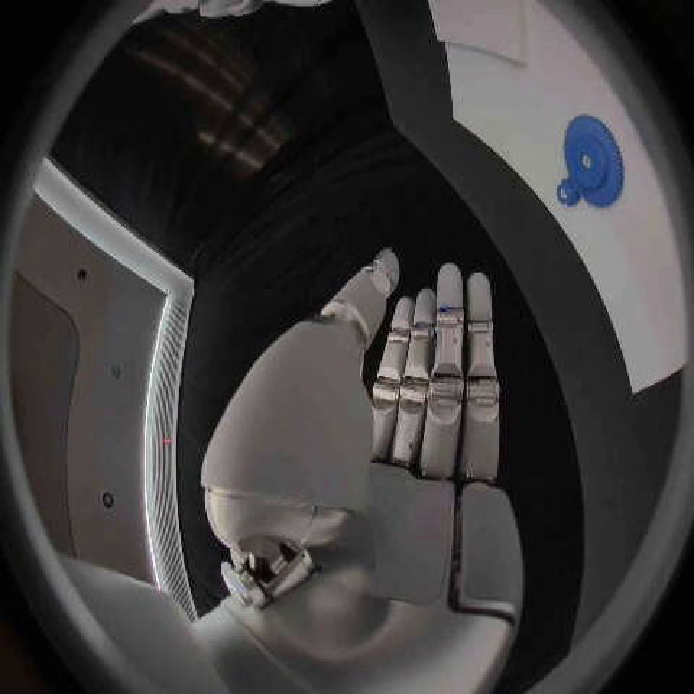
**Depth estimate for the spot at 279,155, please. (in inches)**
Roughly 34.4 inches.

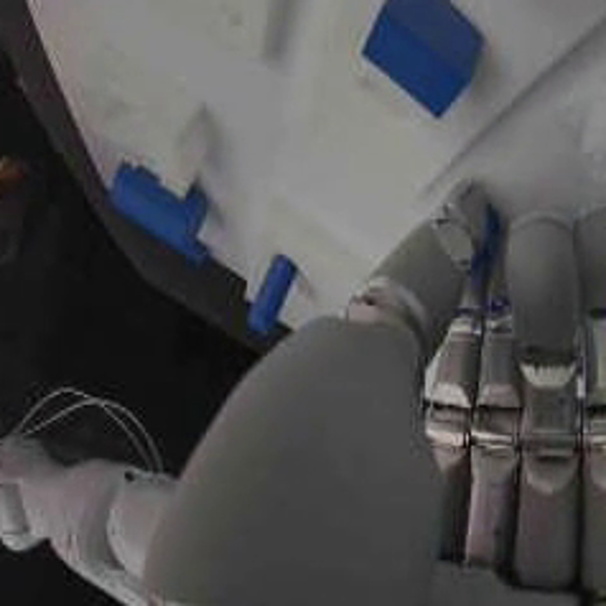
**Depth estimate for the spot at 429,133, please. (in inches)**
Roughly 3.7 inches.

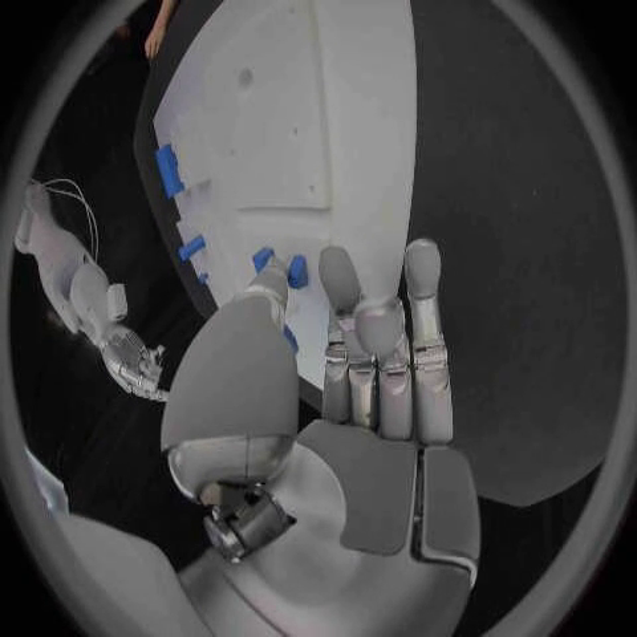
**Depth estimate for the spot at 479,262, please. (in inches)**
Roughly 3.0 inches.

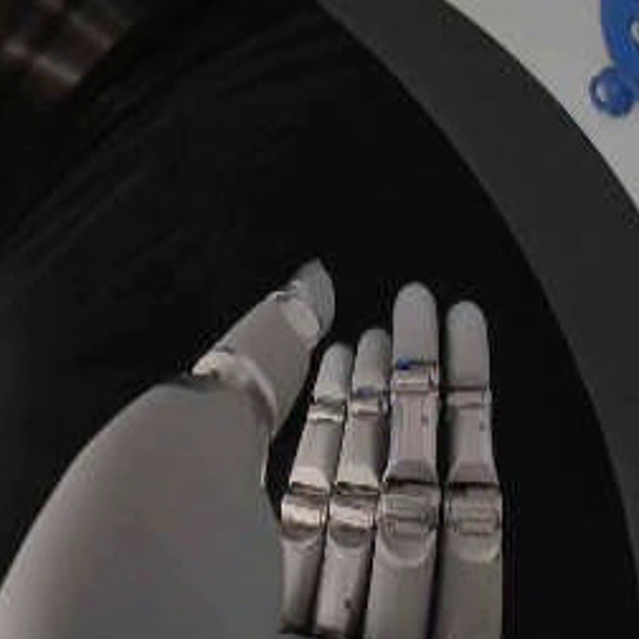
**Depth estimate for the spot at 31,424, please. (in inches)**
Roughly 28.9 inches.

